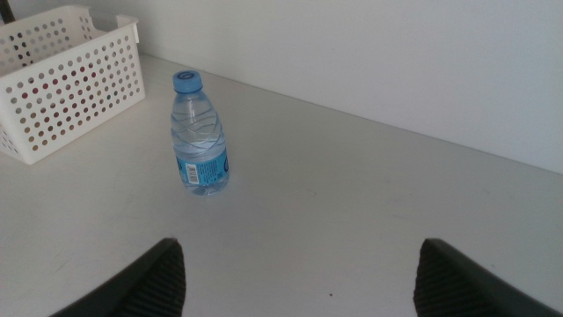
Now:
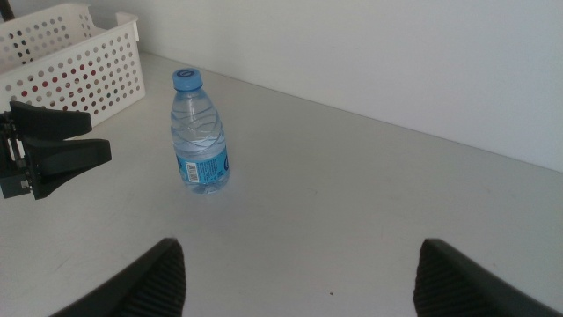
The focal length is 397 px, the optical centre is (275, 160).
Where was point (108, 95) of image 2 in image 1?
[108, 97]
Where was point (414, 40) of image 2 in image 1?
[413, 42]
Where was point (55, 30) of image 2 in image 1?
[56, 32]
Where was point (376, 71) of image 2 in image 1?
[375, 73]
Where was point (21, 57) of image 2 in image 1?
[21, 59]
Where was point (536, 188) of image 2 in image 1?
[535, 189]
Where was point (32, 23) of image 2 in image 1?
[33, 25]
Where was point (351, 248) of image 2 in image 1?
[351, 249]
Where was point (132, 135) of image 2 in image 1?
[132, 136]
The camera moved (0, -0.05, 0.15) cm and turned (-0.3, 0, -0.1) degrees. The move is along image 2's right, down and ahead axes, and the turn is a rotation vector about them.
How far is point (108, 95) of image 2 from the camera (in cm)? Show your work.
Same point in image 1: (108, 97)
Lens distortion: small
Without the rotation = (108, 97) rotated by (0.3, 0, 0.1) degrees = (108, 95)
Parallax in x = 108 − 108 = 0 px, too small to triangulate
Estimated depth ≈ 67.9 cm
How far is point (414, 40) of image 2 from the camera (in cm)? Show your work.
Same point in image 1: (413, 42)
Lens distortion: small
Without the rotation = (413, 42) rotated by (0.3, 0, 0.1) degrees = (413, 40)
Parallax in x = 413 − 414 = -1 px, too small to triangulate
Estimated depth ≈ 57.5 cm
